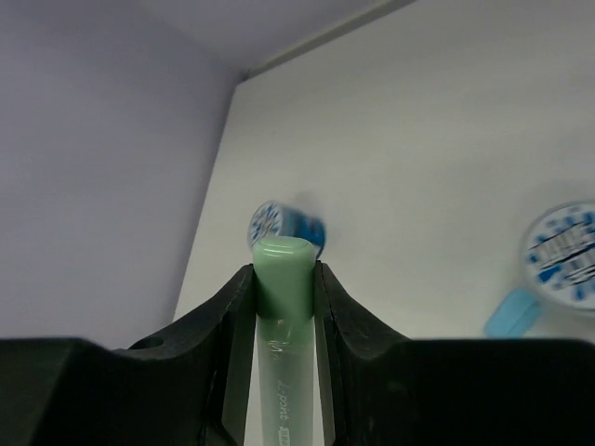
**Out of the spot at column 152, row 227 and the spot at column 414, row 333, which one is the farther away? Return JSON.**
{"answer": "spot at column 152, row 227"}

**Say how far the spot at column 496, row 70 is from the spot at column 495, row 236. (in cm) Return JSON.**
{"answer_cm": 16.0}

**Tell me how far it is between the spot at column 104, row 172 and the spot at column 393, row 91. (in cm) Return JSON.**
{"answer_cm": 47.7}

